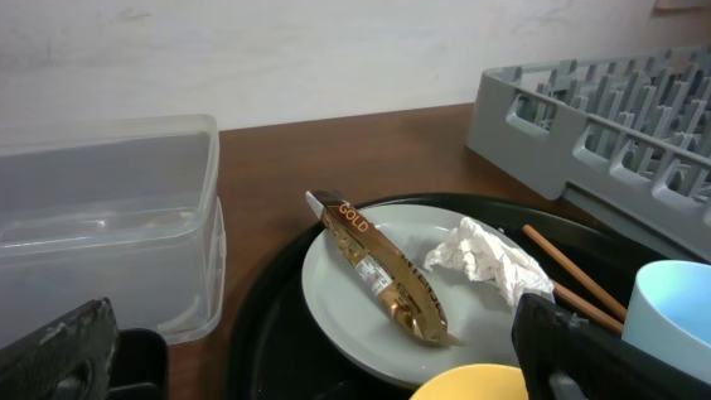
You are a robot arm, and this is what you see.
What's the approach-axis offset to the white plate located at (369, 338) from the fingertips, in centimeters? 14 centimeters
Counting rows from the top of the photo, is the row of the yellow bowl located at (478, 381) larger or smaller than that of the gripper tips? larger
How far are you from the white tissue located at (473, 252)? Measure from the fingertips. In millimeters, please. 260 millimeters
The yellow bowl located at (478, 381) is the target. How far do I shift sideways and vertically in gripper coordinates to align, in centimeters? 9 centimeters to the right, 13 centimeters down
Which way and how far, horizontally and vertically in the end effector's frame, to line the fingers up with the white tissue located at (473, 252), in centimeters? 12 centimeters to the right, 13 centimeters down
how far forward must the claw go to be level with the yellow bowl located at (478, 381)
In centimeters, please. 8 centimeters
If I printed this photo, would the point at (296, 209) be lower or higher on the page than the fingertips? higher
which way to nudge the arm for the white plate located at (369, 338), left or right right
